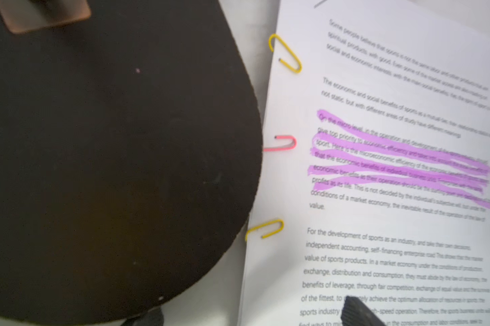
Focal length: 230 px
Depth-wise, along the approach, the yellow clip near (273, 35) lies in front of the fingers by seven centimetres.
To line the gripper up with the pink clip near (291, 145) in its own frame, it must move five centimetres up.
The gripper's remaining advance to be level with the pink clip near (291, 145) is five centimetres.
Relative to where the jaws point in the wrist view, the yellow clip near (273, 35) is ten centimetres up.
